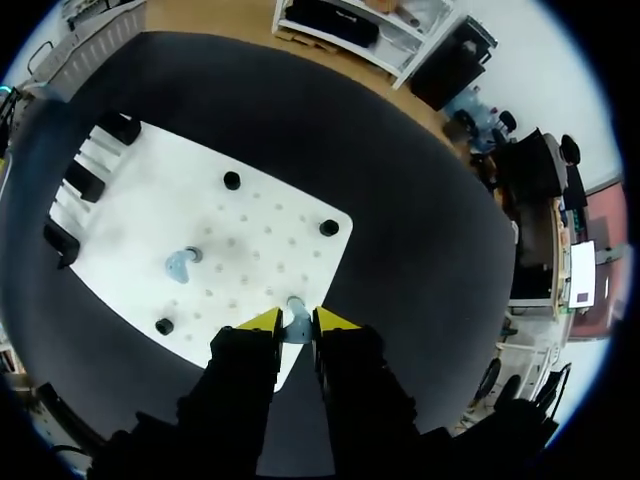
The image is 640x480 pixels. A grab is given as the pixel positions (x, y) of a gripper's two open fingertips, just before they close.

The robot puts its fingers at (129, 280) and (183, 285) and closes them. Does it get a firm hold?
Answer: No

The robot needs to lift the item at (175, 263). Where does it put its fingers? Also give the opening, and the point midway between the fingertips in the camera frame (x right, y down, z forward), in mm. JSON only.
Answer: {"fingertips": [[165, 256], [210, 268]], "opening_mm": 36, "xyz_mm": [-82, 20, 129]}

